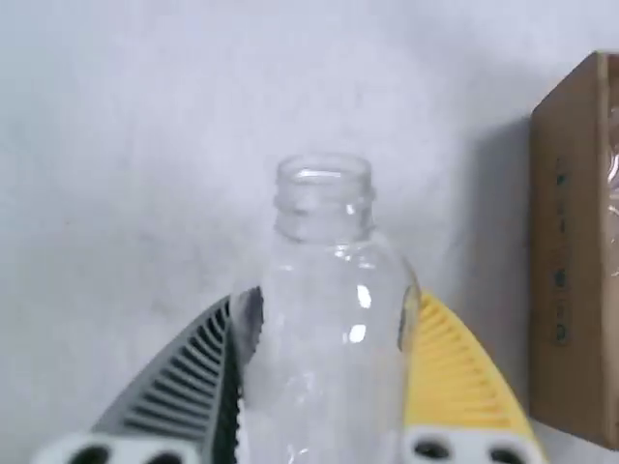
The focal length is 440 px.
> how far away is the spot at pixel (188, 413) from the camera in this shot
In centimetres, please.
8.3 centimetres
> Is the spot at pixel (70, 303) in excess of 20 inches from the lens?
No
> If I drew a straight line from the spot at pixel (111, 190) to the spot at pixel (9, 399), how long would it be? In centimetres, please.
10.3 centimetres
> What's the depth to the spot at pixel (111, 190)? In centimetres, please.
21.0 centimetres
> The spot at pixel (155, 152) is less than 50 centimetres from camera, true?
Yes
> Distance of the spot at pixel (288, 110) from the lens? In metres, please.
0.217 metres
